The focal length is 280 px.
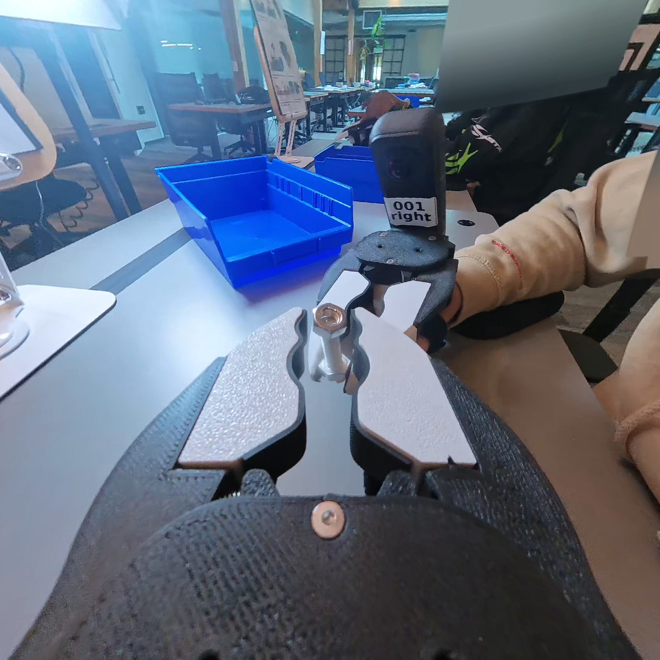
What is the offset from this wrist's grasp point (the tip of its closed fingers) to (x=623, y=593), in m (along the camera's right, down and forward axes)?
(0.170, 0.161, 0.016)

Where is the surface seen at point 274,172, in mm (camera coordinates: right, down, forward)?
(-112, -317, 559)

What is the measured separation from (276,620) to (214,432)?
4.0 centimetres

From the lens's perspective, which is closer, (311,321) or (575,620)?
(575,620)

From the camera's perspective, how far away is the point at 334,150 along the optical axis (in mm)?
873

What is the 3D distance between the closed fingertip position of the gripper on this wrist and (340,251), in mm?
338

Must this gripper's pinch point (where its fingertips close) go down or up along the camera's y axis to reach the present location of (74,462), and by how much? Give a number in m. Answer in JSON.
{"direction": "down", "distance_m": 0.110}

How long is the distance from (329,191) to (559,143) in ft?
2.843

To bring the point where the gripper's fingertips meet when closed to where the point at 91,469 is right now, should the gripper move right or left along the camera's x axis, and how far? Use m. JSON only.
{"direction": "left", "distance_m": 0.179}

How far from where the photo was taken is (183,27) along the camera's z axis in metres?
4.301

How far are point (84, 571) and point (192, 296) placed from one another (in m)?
0.370

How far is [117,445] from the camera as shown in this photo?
22.2cm

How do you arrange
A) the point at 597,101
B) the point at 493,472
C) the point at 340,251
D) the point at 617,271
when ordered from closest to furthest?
the point at 493,472, the point at 617,271, the point at 340,251, the point at 597,101

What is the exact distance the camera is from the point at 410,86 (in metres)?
4.773

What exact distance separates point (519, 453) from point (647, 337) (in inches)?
10.39

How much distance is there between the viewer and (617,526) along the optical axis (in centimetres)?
18.5

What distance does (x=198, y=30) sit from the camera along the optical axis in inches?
171.42

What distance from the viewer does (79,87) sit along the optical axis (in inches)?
137.72

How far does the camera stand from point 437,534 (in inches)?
1.89

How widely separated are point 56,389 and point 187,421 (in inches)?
11.52

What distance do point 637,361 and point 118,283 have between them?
587mm

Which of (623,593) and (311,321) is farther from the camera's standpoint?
(311,321)

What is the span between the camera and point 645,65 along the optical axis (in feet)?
3.272

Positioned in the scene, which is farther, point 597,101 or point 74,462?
point 597,101

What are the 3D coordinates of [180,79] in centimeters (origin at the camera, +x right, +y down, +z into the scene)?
(-159.3, -268.0, 295.9)

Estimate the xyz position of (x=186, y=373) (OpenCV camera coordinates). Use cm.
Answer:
(-14.4, 4.3, 27.8)

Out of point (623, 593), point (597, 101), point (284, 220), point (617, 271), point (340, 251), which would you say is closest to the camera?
point (623, 593)
